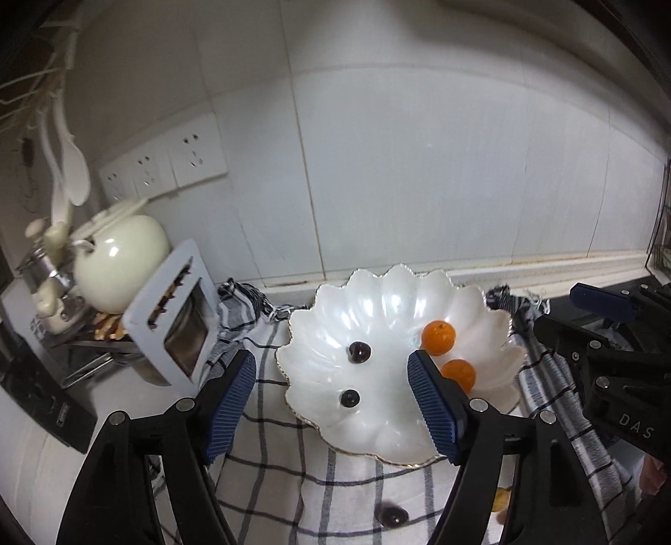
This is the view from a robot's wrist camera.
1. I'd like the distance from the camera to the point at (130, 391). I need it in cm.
About 30.5 cm from the camera.
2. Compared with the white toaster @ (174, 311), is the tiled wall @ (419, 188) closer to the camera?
No
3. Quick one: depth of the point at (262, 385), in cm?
Estimated at 31.6 cm.
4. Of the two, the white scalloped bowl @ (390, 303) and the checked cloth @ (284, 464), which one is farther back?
That's the white scalloped bowl.
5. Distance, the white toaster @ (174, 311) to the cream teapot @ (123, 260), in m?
Roughly 0.095 m.
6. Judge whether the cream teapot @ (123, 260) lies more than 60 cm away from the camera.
No
